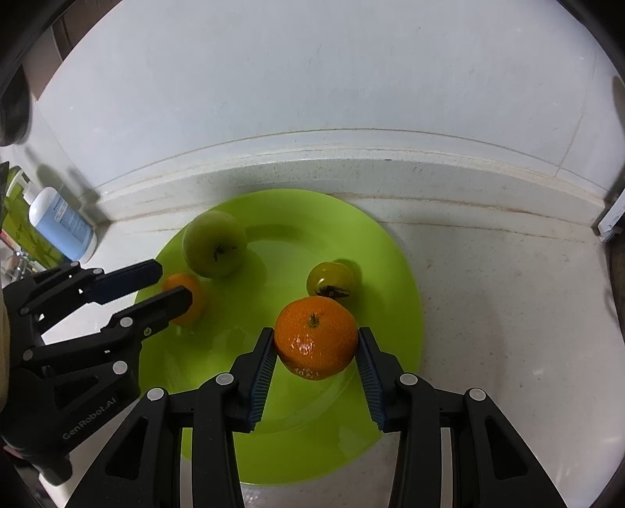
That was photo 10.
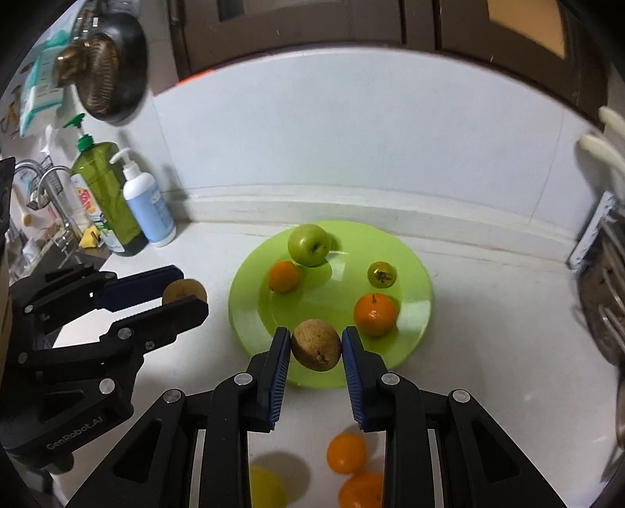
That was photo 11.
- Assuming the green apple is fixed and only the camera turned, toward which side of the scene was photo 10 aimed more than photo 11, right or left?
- Right
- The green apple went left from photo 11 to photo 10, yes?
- Yes
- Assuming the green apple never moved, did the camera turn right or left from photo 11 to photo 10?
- Right
